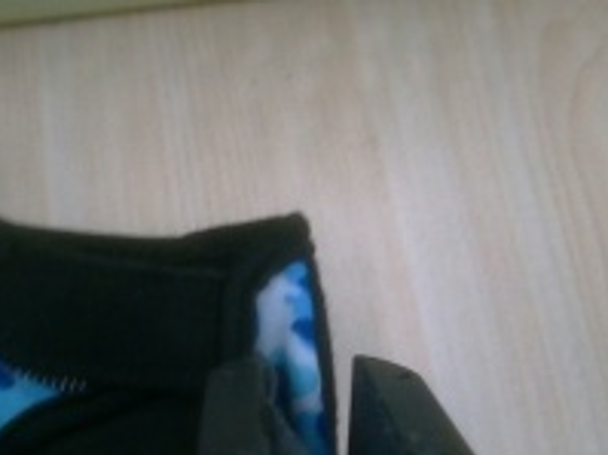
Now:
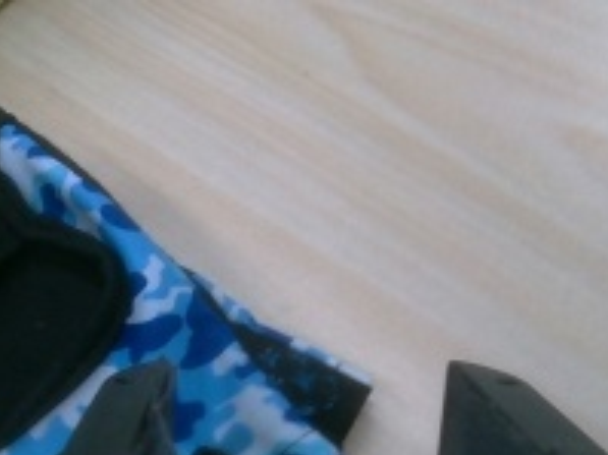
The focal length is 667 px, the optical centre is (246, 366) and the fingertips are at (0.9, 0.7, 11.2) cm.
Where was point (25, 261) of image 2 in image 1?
[188, 397]
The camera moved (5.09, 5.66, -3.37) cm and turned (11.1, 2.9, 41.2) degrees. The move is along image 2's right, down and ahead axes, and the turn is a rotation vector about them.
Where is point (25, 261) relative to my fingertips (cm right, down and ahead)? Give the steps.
Same point in image 1: (188, 397)
Lens distortion: small
Without the rotation = (188, 397) rotated by (-11.1, -2.9, -41.2) degrees = (236, 563)
Disparity in y = 563 - 261 = 302 px
Pixels from centre = 563 - 366 = 197 px
Depth = (focal length * move down - pixels from centre * move ahead) / disparity = (667 * 5.66 - 197 * (-3.37)) / 302 = (3775.22 - (-663.89)) / 302 = 4439.11 / 302 = 14.7 cm
Right of the camera = (x - centre x) * depth / focal length = (25 - 246) * 14.7 / 667 = -4.9 cm
Down from the camera = (y - centre y) * depth / focal length = (261 - 366) * 14.7 / 667 = -2.3 cm
From the fingertips = (right, down, depth) - fingertips = (-4.9, -2.3, 14.7) - (0.9, 0.7, 11.2) = (-5.8, -3.0, 3.5) cm
Is that point where the fingertips would close? no
